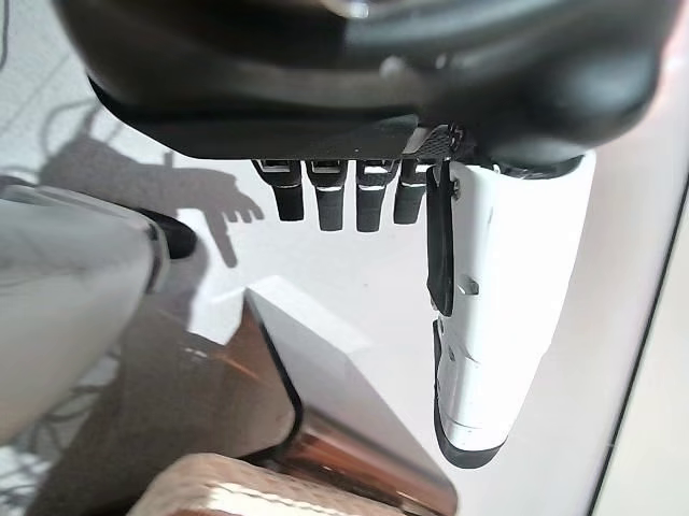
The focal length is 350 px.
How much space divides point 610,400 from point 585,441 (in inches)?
9.26

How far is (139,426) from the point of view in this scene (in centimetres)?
54.4

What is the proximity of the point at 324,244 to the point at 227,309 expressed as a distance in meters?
0.223

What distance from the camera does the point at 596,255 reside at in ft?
4.500

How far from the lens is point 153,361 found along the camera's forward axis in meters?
0.554

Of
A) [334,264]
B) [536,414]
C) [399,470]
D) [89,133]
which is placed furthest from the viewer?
[536,414]

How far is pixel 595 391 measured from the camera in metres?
1.427

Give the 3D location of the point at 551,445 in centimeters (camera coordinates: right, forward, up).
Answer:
(71.8, 126.2, -70.2)

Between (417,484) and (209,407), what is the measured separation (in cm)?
38.8

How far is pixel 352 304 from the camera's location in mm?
759

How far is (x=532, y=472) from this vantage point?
119.8 cm

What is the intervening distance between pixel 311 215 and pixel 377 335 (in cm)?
31.5

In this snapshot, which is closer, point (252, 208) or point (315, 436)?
point (315, 436)

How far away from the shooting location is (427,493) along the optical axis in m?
0.379

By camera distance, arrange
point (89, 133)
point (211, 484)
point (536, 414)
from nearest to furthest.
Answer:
point (211, 484) → point (89, 133) → point (536, 414)

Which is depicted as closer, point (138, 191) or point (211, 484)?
point (211, 484)

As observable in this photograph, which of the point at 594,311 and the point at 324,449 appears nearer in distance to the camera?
the point at 324,449

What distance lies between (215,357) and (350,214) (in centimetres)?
37.8

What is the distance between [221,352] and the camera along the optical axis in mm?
610

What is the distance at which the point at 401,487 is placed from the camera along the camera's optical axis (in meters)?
0.358

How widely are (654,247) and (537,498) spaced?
122.4cm

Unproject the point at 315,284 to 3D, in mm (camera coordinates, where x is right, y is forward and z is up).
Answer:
(-76, 708, -66)

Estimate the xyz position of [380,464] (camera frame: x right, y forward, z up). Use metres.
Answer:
(0.027, 0.346, -0.211)
